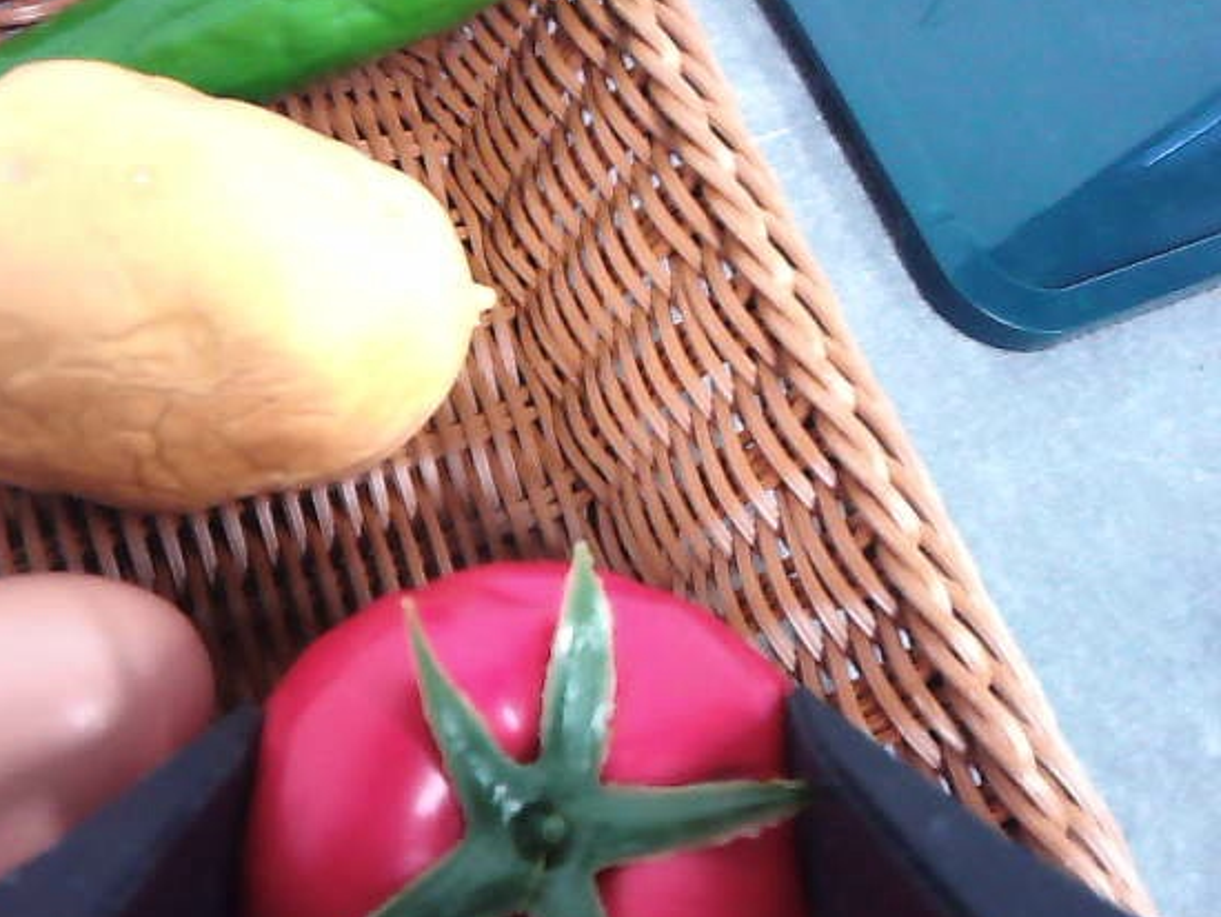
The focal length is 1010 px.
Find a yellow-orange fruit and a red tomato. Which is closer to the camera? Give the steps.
Yellow-orange fruit: at (134, 285), depth: about 13.7 cm
Red tomato: at (356, 807), depth: about 9.1 cm
Comparison: 9.1 < 13.7
Closer: red tomato
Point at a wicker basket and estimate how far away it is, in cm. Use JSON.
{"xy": [753, 394], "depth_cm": 16.3}
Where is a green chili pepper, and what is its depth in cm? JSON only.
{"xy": [289, 5], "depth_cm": 17.4}
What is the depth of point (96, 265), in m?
0.136
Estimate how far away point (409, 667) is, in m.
0.100
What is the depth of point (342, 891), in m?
0.089
